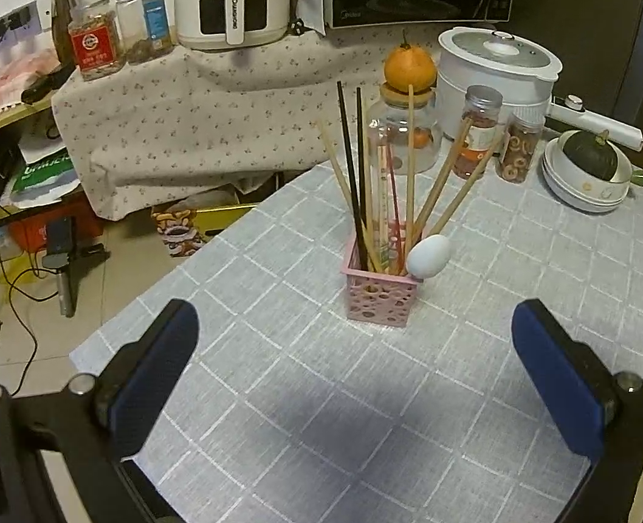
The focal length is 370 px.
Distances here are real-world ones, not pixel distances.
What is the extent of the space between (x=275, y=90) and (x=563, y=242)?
0.603 meters

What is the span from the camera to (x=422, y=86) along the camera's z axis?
49.2 cm

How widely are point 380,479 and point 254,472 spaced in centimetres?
11.7

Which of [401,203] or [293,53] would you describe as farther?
[293,53]

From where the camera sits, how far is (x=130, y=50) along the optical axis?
0.573 metres

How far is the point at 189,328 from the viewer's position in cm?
11.1

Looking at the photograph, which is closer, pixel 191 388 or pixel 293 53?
pixel 191 388

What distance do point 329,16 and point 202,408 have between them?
0.645m

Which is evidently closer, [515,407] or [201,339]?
[515,407]

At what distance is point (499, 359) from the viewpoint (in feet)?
1.233

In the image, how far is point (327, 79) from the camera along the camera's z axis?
2.311 feet

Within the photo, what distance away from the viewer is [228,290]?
45.6cm

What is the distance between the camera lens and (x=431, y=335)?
0.406 metres

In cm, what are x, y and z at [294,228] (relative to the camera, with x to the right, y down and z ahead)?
(-3.8, -4.6, 51.9)

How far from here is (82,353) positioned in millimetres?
396

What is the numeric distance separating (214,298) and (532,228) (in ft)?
1.501

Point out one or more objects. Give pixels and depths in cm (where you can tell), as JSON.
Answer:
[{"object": "white spoon", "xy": [429, 257], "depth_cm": 29.8}, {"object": "glass jar", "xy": [405, 134]}, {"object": "pink holder", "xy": [377, 295], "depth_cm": 37.5}, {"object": "grey checked cloth", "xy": [309, 423], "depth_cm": 35.1}, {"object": "chopsticks", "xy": [351, 173]}]

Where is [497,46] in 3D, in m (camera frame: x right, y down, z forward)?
(0.306, -0.367, 0.518)
